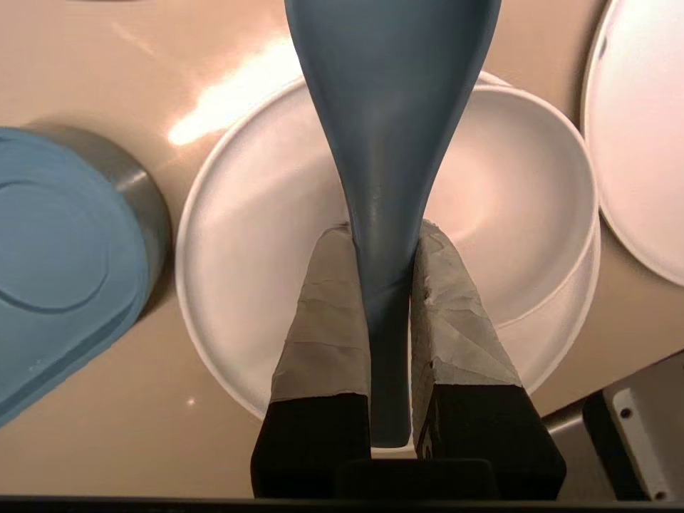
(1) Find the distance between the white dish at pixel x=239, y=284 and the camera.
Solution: around 26.6 centimeters
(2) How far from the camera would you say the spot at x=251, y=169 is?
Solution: around 24.6 centimeters
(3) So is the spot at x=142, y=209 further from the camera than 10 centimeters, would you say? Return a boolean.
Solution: true
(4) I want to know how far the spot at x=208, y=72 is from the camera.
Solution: around 23.7 centimeters
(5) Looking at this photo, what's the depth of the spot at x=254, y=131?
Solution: around 23.9 centimeters
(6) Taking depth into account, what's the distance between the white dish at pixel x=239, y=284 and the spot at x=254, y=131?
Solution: around 8.6 centimeters
